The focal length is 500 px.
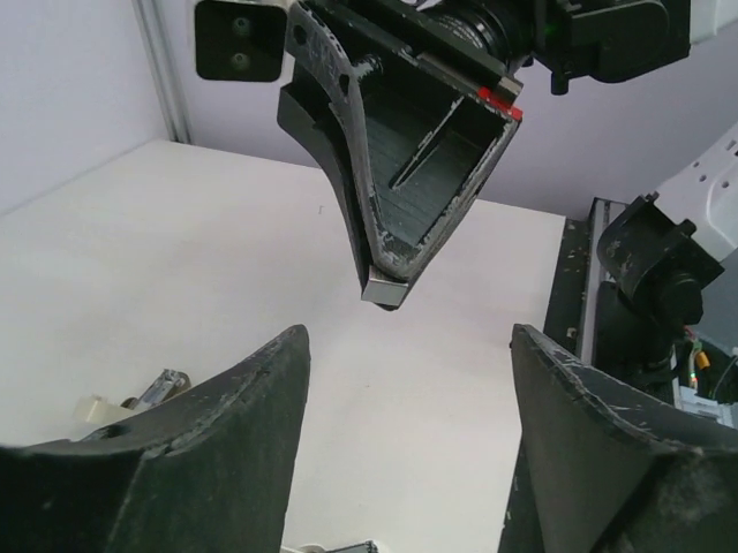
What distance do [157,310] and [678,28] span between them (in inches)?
19.90

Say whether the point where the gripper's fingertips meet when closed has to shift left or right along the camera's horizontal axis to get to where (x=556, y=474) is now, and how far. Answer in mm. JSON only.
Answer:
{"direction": "right", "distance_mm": 26}

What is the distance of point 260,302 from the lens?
0.540 m

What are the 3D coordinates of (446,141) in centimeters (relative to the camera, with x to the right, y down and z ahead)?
(3.1, -5.3, 19.3)

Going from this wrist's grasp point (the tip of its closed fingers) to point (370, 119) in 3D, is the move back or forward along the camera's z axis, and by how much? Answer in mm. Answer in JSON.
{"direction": "forward", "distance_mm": 43}

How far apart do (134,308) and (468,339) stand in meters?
0.346

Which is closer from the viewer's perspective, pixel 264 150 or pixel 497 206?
pixel 497 206

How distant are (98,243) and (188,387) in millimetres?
285

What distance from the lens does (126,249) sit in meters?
0.624

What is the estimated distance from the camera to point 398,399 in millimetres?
432

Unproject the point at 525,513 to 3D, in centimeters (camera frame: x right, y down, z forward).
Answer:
(11.3, 17.1, 34.7)

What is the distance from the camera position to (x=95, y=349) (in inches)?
19.32

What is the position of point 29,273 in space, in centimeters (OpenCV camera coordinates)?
(-37.5, -0.3, 58.7)

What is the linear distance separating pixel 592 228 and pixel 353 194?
1.837ft

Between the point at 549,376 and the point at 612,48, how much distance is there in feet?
0.707

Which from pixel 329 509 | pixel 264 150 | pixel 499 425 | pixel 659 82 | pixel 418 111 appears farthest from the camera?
pixel 264 150

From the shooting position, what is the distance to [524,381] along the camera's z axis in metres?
0.130

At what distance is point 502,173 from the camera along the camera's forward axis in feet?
2.401

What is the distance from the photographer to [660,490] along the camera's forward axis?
0.057 m

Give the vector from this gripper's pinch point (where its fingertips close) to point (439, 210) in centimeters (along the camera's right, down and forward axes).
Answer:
(1.2, -4.2, 2.6)

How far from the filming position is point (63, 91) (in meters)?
0.731

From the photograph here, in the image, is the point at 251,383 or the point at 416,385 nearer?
the point at 251,383

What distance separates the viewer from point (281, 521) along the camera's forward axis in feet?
0.394

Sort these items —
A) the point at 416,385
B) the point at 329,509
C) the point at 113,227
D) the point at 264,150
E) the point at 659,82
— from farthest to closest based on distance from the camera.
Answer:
the point at 264,150
the point at 113,227
the point at 659,82
the point at 416,385
the point at 329,509

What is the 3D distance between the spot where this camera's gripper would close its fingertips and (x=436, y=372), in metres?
0.318

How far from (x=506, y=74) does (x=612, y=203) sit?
0.573 m

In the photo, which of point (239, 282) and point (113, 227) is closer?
point (239, 282)
